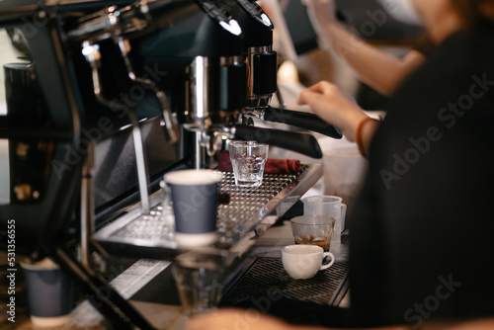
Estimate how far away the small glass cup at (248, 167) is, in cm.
185.4
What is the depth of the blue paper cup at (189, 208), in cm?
153.1
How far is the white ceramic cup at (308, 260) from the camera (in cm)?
173.7
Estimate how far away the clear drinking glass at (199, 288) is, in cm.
153.7
